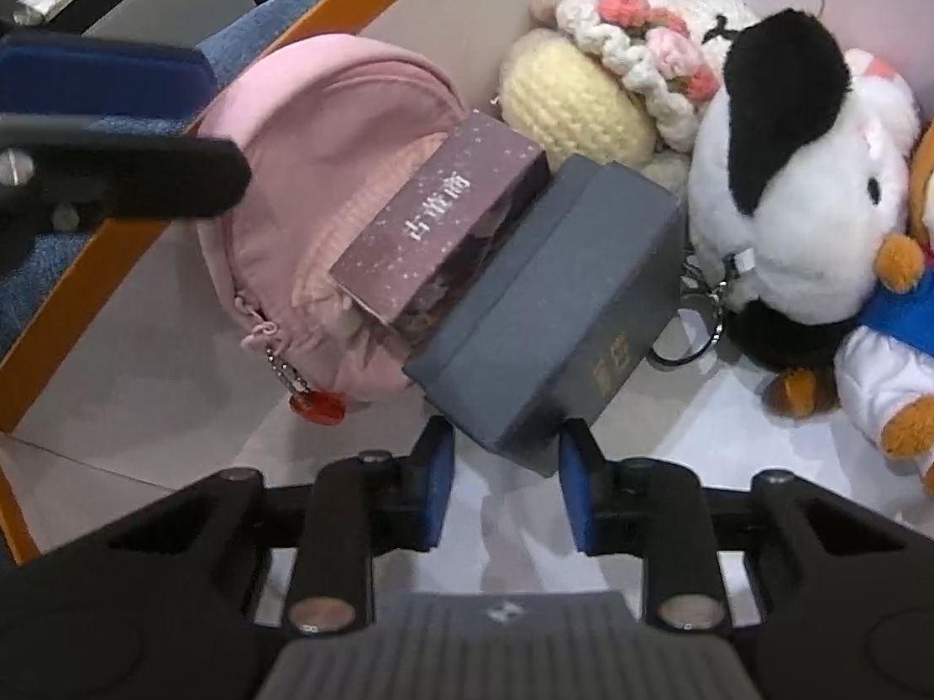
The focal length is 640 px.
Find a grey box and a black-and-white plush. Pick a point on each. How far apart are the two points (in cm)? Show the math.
Grey box: pixel (577, 295), depth: about 13.8 cm
Black-and-white plush: pixel (796, 185), depth: about 14.2 cm
Gap across the image: about 6.1 cm
Depth gap = 14.2 - 13.8 = 0.4 cm
Total distance = sqrt(gap across the image^2 + depth gap^2) = sqrt(6.1^2 + 0.4^2) = 6.1 cm
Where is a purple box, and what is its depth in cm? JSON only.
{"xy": [498, 189], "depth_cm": 14.2}
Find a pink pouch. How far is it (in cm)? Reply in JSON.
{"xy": [334, 121], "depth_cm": 14.1}
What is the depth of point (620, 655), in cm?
5.2
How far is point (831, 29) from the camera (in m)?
0.199
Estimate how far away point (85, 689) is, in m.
0.040
